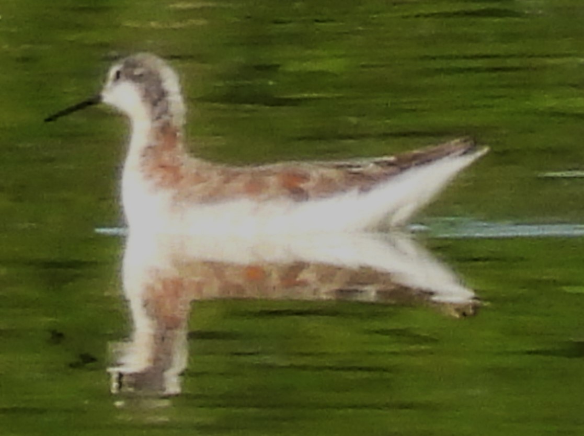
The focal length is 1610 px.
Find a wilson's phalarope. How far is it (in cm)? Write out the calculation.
Location: (262, 186)
Endpoints: (45, 120), (427, 201)
Size in the image = √((427 − 45)² + (201 − 120)²) = 390 px
Physical size ≈ 18.5 cm
Distance = focal length × physical size ÷ size in the image = 1610 × 18.5 ÷ 390 = 76.4 cm
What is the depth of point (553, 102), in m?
0.755
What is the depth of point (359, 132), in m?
0.760
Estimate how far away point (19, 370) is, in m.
0.764
